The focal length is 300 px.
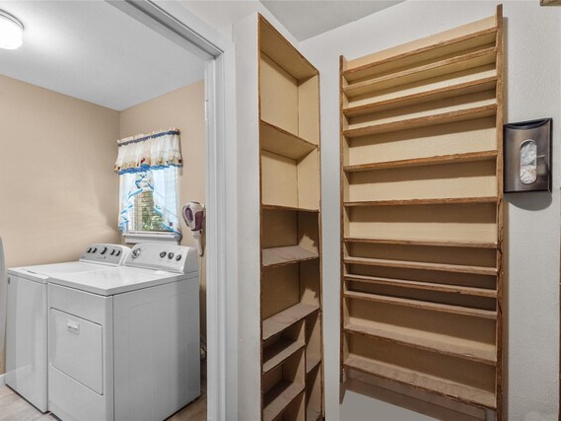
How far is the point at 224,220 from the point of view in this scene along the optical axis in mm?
1397

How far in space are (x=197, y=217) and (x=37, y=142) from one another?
1.66m

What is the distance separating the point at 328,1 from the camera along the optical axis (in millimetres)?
1622

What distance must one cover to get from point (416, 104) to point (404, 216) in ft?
2.00

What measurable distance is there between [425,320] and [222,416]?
3.71 ft

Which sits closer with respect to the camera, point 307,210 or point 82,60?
point 307,210

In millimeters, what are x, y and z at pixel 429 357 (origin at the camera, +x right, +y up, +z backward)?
(786, -777, -1574)

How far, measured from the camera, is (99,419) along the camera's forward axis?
1.70 metres

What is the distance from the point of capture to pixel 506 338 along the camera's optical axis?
1407 mm

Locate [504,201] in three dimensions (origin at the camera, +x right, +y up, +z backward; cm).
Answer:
(105, 4, -140)

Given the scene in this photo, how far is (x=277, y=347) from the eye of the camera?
169 centimetres

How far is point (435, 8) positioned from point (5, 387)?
13.1ft

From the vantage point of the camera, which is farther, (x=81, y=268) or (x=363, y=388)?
(x=81, y=268)

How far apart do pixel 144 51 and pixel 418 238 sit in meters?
2.28

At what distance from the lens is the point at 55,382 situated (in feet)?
6.42

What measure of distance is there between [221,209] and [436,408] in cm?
153

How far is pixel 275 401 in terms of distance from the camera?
5.16 ft

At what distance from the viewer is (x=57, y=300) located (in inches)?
75.9

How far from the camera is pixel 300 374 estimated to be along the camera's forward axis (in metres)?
1.72

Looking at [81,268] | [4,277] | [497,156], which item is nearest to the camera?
[4,277]

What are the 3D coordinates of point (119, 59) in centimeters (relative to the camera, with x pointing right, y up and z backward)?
(-125, 117, -229)

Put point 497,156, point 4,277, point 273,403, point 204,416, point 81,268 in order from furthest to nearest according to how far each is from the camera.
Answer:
point 81,268, point 204,416, point 273,403, point 497,156, point 4,277

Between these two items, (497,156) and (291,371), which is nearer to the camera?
(497,156)
